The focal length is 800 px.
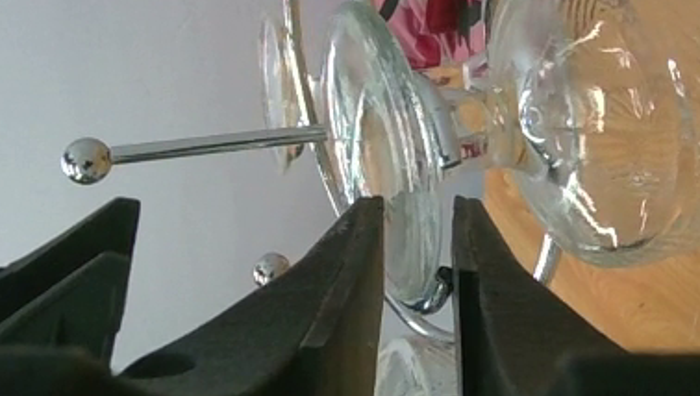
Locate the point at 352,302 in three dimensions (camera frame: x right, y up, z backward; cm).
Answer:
(0.1, -1.2, -9.7)

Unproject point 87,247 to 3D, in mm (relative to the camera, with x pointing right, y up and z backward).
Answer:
(-127, -23, -417)

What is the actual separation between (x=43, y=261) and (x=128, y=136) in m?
0.42

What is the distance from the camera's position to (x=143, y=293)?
2.966 feet

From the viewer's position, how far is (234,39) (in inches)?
31.45

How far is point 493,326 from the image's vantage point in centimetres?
8.4

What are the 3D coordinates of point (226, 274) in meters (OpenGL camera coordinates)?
(-0.131, -0.081, -0.914)

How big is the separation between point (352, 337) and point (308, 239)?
0.82m

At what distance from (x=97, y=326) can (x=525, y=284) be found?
0.31 metres

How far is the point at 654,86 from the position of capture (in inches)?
7.05

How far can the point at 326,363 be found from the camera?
0.08m

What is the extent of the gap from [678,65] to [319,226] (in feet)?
2.43

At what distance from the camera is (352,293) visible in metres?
0.10

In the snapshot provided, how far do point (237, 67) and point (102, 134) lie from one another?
0.15 m

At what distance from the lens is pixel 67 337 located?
0.38m

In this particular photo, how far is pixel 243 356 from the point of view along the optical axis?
7.8 centimetres

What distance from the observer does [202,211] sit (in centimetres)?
87.4
